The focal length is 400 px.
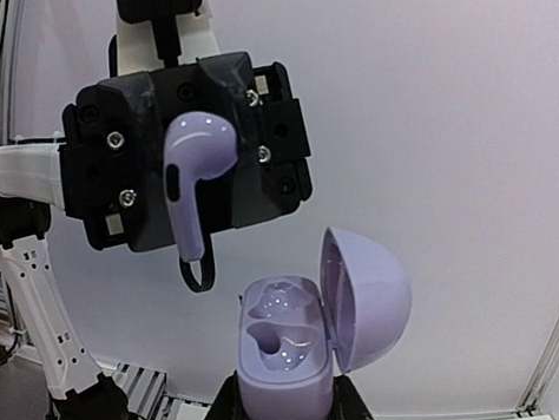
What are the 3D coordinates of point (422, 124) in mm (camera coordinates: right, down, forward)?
(202, -119, 534)

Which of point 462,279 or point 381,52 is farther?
point 462,279

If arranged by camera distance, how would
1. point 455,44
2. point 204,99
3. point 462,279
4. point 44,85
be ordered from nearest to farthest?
1. point 204,99
2. point 455,44
3. point 44,85
4. point 462,279

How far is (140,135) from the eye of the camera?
0.424 feet

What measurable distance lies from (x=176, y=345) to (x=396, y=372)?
1.277ft

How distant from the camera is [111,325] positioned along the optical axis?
25.81 inches

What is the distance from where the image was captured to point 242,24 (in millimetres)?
504

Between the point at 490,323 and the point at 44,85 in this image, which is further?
the point at 490,323

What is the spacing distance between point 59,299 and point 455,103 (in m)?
0.58

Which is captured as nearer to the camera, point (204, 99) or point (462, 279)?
point (204, 99)

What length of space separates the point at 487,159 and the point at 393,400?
463mm

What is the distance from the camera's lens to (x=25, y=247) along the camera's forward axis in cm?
39.7

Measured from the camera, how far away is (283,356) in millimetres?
80

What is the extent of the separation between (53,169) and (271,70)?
226 millimetres

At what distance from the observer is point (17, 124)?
554 millimetres

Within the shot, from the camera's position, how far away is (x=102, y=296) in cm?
63.9

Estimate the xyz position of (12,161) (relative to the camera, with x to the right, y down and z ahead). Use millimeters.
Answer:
(-273, -46, 347)

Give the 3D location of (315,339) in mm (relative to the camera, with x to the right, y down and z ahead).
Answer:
(8, 28, 84)

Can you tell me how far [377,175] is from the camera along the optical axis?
1.831 feet

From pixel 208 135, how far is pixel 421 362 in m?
0.69

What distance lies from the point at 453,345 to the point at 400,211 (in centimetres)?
27.8

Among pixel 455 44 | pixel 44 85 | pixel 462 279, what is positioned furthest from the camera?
pixel 462 279

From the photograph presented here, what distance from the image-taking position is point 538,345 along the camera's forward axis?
25.20 inches
